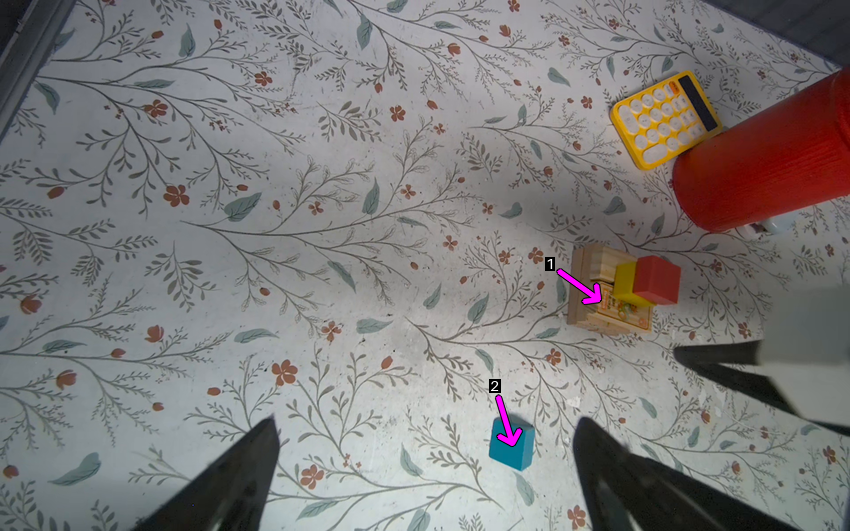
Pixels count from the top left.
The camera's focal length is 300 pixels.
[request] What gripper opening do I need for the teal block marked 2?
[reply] 3.7 cm
